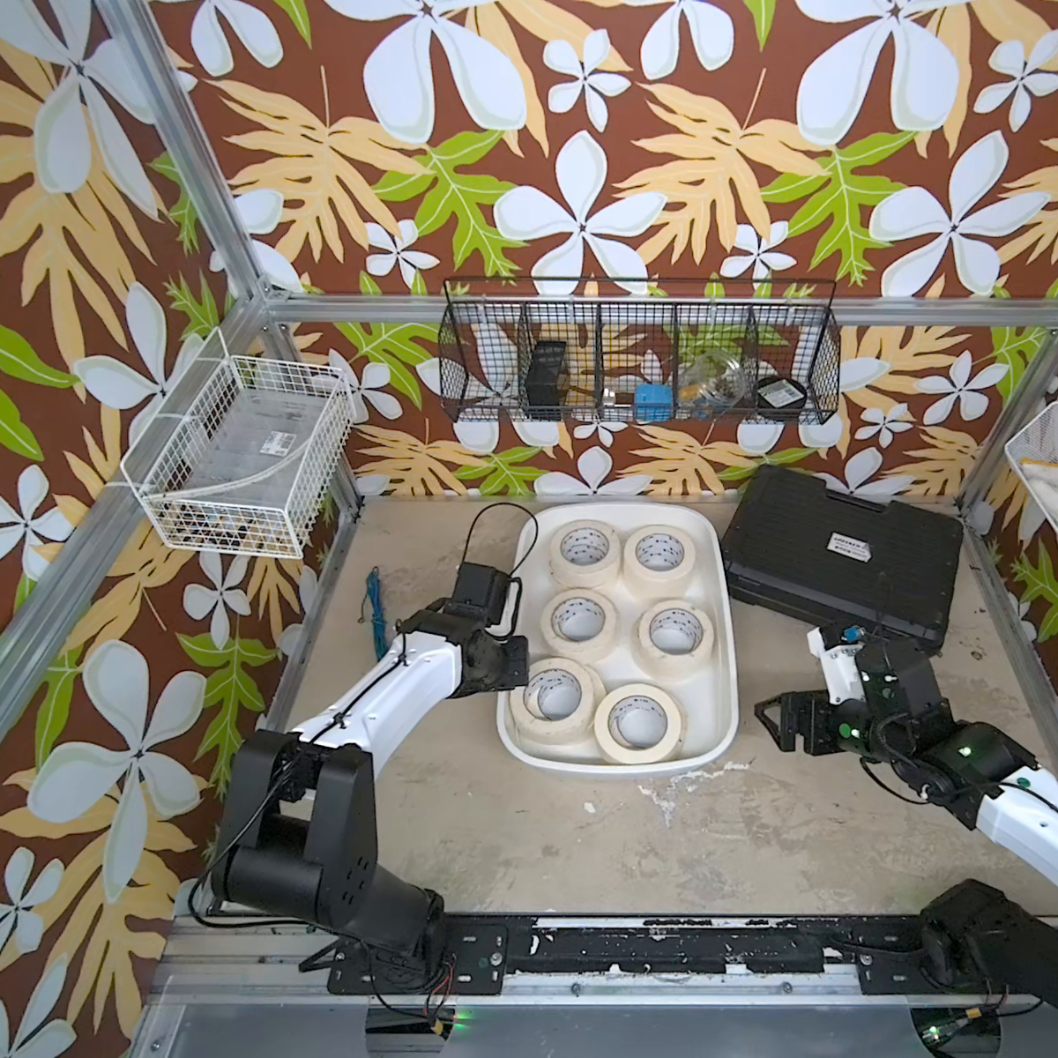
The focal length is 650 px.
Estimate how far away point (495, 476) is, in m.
1.252
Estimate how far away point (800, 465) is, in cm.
122.6
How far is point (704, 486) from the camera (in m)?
1.256
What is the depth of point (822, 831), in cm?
85.1
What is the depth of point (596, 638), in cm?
95.4
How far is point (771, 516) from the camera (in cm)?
113.1
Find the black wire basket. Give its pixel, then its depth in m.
(535, 362), 1.015 m
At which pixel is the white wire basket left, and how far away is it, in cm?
(261, 450), 79.6 cm
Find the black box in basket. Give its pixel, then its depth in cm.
(546, 363), 101.8 cm
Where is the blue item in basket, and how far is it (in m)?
(654, 402), 0.969 m
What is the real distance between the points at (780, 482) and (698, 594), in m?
0.273
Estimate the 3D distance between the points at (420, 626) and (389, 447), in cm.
65.1
